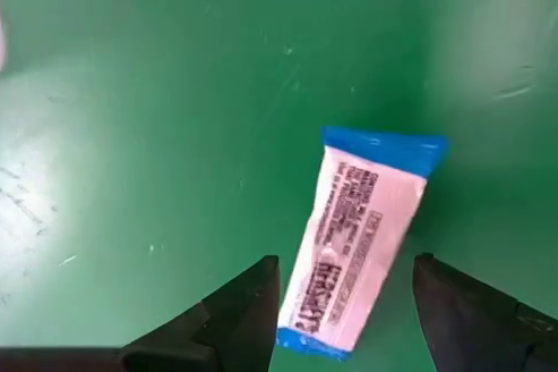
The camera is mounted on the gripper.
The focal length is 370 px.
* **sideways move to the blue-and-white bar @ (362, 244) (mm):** right: 5
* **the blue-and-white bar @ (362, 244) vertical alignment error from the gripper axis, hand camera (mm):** up: 6
